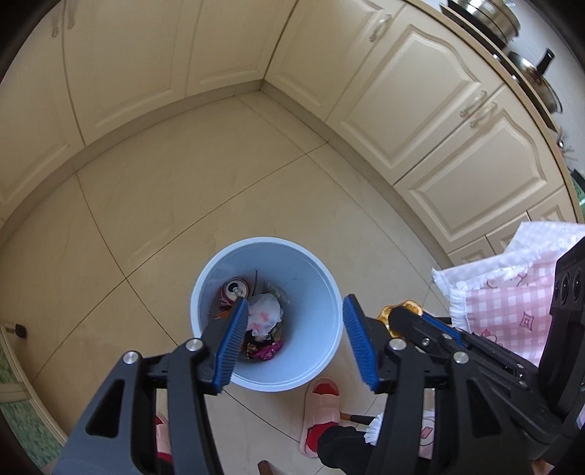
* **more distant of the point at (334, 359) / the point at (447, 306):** the point at (447, 306)
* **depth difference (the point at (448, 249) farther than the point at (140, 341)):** 0.426 m
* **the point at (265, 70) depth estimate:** 0.863 m
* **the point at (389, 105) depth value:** 0.664 m
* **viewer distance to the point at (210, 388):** 0.061 m
